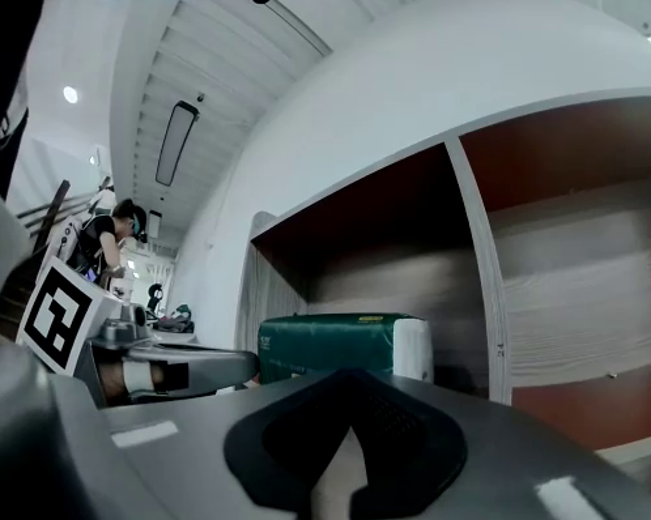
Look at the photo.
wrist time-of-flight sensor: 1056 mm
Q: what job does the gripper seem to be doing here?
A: It seems to be placing a package on a shelf or taking it off.
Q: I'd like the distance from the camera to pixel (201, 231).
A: 165 centimeters.
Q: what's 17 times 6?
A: 17 times 6 is 102.
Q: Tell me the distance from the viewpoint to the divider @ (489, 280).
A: 8 centimeters.
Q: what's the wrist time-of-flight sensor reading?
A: The wrist time-of-flight sensor reads 1056 mm.
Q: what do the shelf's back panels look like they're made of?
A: They look like wood or a wood-grain laminate.
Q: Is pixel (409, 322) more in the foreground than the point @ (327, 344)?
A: Yes.
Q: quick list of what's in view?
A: shelf unit, green and white package, black-and-white marker cube, gripper, person, ceiling lights
